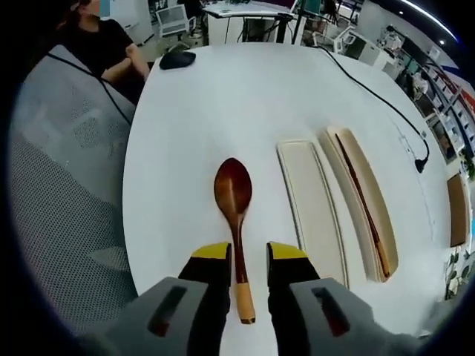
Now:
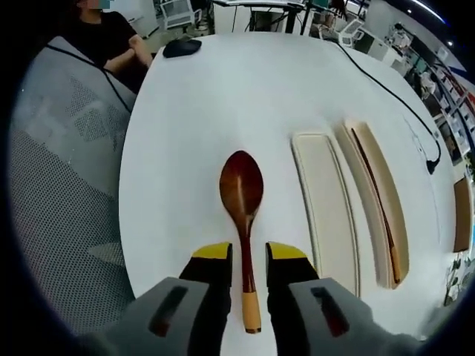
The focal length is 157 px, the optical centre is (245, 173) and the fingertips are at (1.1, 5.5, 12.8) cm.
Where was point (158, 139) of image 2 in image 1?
[157, 148]
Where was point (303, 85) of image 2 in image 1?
[290, 95]
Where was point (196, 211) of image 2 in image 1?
[193, 212]
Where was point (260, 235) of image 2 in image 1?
[250, 233]
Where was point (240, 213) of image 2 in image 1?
[232, 214]
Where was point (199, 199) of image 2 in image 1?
[195, 202]
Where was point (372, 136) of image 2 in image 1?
[355, 140]
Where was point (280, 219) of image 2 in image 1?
[267, 219]
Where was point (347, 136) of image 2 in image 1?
[330, 142]
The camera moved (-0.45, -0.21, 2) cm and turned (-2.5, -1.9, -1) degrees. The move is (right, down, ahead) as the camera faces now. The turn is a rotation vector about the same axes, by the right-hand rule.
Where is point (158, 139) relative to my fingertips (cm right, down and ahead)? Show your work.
In image 1: (157, 148)
Lens distortion: too large to triangulate
Depth by eye ~ 17.3 cm
Right of the camera ~ -11.0 cm
Down from the camera ~ -4.3 cm
From the fingertips = (right, down, depth) - fingertips = (-11.0, -4.3, 17.3) - (1.1, 5.5, 12.8) = (-12.1, -9.8, 4.5) cm
Is that point where the fingertips would close? no
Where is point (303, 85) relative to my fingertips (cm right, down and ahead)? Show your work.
In image 1: (290, 95)
Lens distortion: too large to triangulate
Depth by eye ~ 22.1 cm
Right of the camera ~ 9.7 cm
Down from the camera ~ -14.7 cm
From the fingertips = (right, down, depth) - fingertips = (9.7, -14.7, 22.1) - (1.1, 5.5, 12.8) = (8.6, -20.2, 9.3) cm
Is that point where the fingertips would close? no
